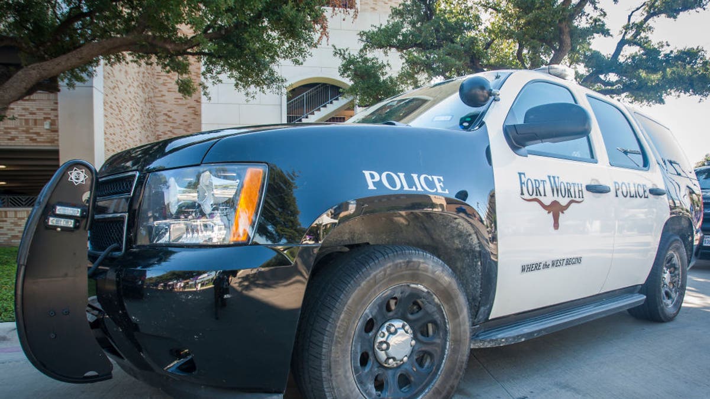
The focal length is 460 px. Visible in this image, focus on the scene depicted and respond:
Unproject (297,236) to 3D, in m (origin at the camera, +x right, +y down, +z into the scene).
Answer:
(-0.22, 0.15, 1.81)

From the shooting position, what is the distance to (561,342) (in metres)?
3.74

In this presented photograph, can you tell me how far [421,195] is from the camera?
2.15 m

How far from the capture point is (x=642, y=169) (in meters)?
3.77

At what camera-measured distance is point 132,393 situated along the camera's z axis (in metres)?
2.67

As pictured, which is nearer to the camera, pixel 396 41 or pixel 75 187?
pixel 75 187

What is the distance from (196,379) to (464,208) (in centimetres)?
142

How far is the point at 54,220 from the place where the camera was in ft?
5.89

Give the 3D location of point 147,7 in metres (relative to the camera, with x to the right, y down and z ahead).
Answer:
(-3.29, -3.05, 7.35)

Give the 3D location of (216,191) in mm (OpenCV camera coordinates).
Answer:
(-538, -32, 1804)

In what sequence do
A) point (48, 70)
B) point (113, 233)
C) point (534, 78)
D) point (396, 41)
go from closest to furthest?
point (113, 233), point (534, 78), point (48, 70), point (396, 41)

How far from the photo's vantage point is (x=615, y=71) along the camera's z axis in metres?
15.8

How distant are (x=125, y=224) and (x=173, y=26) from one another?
22.9 feet

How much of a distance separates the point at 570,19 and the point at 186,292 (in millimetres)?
14150

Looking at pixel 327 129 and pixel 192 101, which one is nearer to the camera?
pixel 327 129

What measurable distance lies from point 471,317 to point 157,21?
7.30 metres

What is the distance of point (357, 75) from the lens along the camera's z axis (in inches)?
561

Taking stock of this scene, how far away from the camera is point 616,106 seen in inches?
158

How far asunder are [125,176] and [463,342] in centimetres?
179

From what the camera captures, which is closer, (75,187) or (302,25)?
(75,187)

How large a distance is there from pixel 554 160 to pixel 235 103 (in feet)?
57.0

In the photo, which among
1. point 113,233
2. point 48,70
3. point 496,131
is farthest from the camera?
point 48,70

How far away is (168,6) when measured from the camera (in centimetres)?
673
